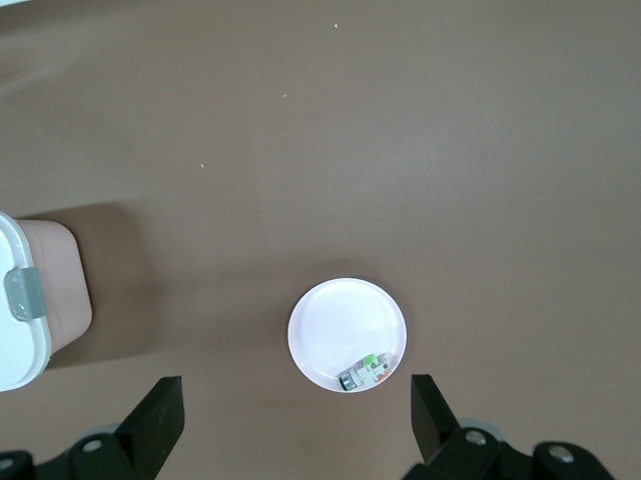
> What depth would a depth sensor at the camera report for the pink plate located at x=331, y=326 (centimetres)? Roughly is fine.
61 cm
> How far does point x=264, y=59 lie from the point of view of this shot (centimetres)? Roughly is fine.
58 cm
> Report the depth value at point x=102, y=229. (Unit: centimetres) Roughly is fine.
62 cm
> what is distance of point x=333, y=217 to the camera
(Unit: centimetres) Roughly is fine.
60 cm
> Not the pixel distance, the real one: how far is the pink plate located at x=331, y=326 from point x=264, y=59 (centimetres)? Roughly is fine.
42 cm
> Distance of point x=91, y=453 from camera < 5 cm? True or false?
False
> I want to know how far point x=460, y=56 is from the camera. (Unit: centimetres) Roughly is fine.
57 cm
